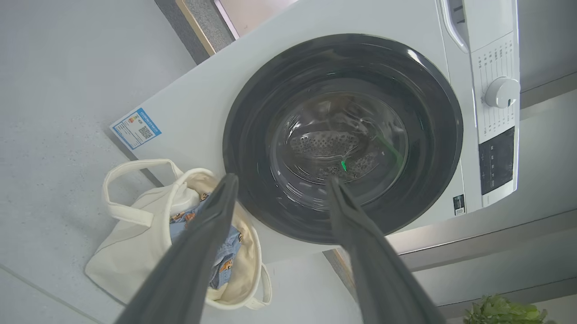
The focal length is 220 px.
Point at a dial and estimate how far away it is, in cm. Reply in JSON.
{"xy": [500, 92], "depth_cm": 39.0}
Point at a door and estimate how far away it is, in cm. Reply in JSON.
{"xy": [432, 135], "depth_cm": 44.4}
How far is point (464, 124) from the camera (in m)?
0.444
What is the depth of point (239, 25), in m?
1.228
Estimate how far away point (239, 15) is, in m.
1.205
